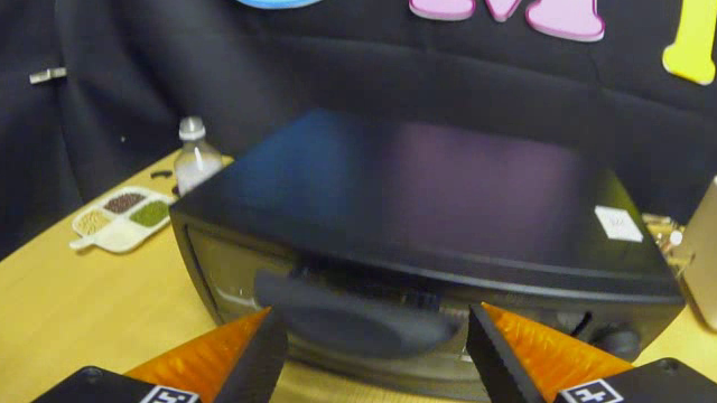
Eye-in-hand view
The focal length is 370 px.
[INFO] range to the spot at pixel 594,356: 0.090 m.
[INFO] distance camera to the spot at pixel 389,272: 0.173 m.
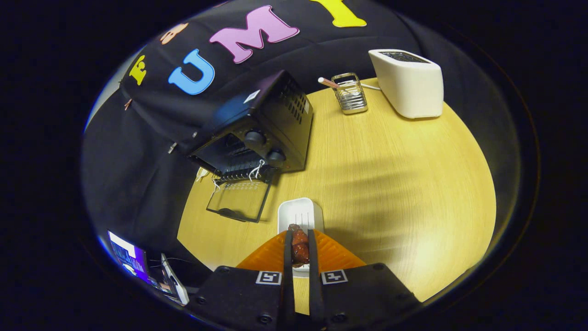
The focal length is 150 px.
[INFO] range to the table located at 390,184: 0.225 m.
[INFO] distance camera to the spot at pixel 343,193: 0.266 m.
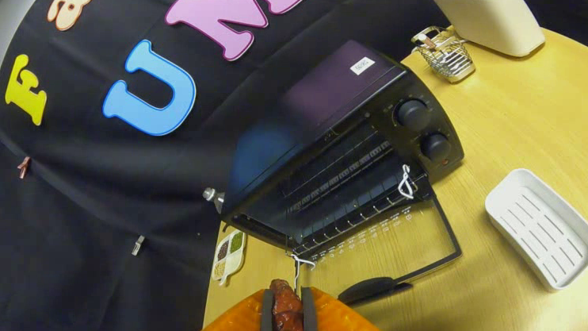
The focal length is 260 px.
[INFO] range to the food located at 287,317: 0.097 m.
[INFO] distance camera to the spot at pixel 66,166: 0.763 m.
